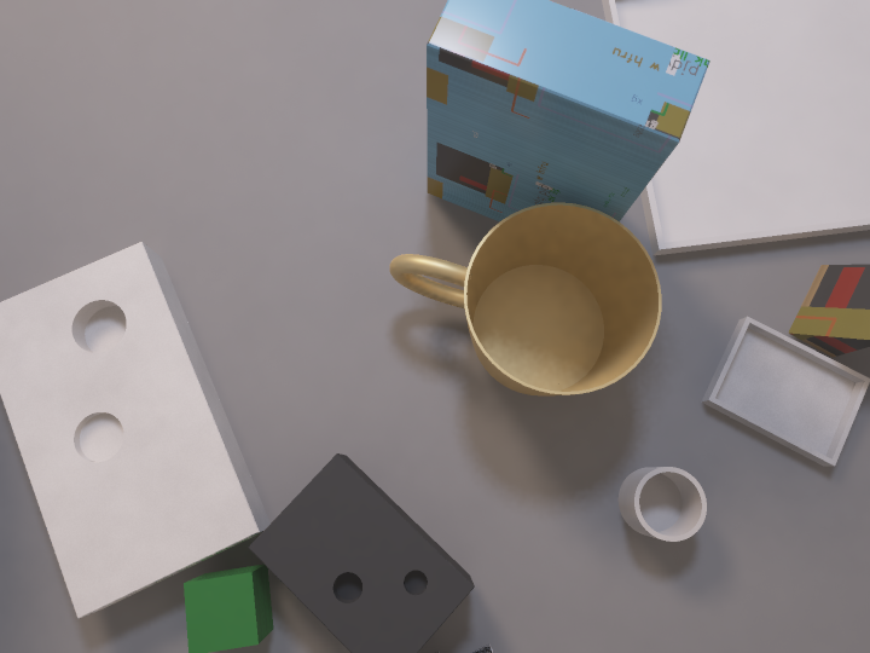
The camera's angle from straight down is 12 degrees.
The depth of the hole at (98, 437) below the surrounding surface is 6 mm.
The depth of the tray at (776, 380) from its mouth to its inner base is 8 mm.
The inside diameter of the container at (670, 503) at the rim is 32 mm.
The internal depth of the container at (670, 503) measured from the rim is 28 mm.
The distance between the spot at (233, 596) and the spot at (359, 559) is 65 mm.
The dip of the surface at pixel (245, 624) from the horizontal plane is 0 degrees.
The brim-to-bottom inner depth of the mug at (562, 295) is 74 mm.
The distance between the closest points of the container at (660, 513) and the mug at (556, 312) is 54 mm.
